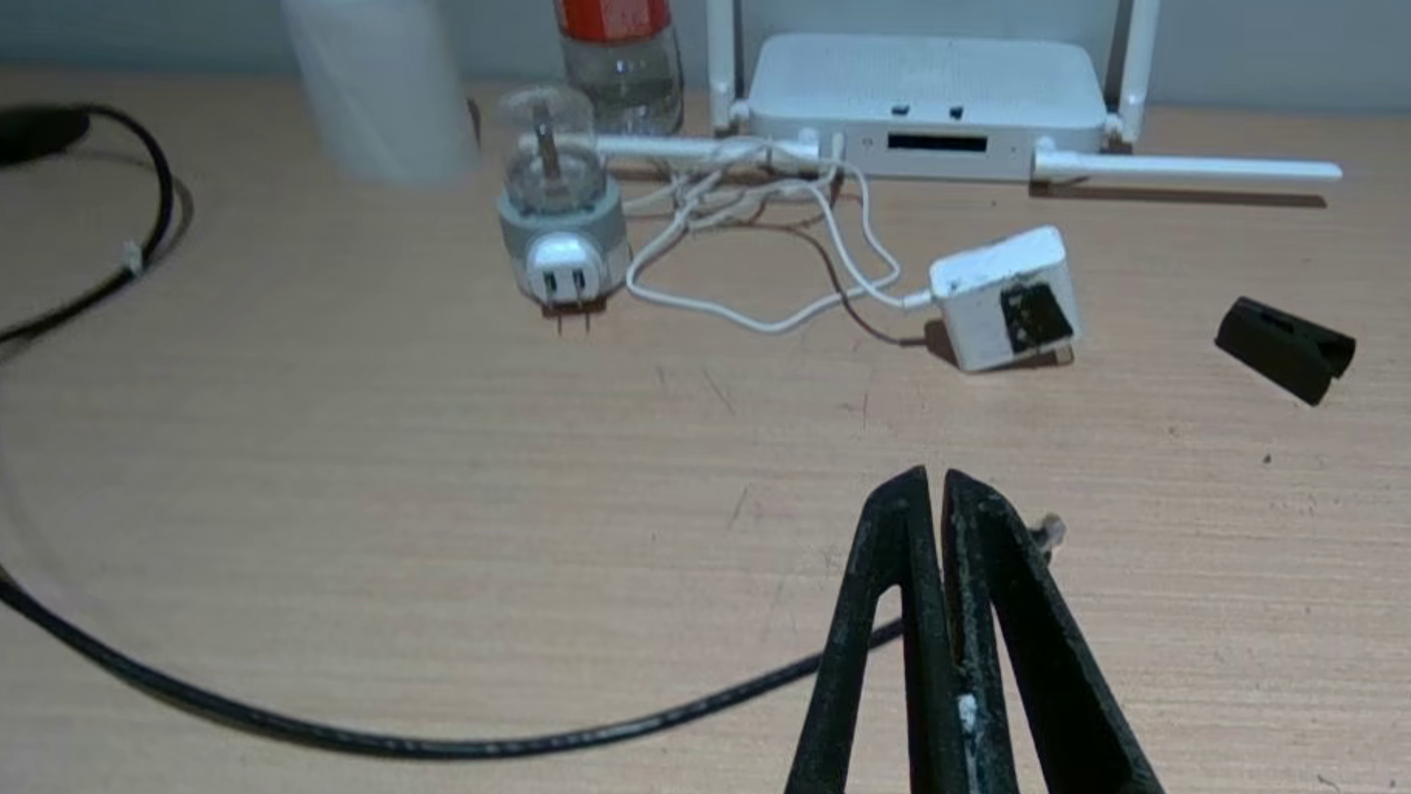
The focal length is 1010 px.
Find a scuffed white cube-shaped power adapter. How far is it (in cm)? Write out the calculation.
Location: (1003, 288)
Opposite edges: (946, 321), (1071, 281)
Size in the image = sqrt((1071 - 946)^2 + (321 - 281)^2) = 131 px
Actual size: about 5.6 cm
Depth = focal length * actual size / size in the image = 1010 * 5.6 / 131 = 43.2 cm
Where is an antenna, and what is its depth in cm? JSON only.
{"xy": [1133, 95], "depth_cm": 59.4}
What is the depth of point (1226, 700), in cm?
34.3
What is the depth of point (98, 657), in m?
0.343
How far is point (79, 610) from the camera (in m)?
0.359
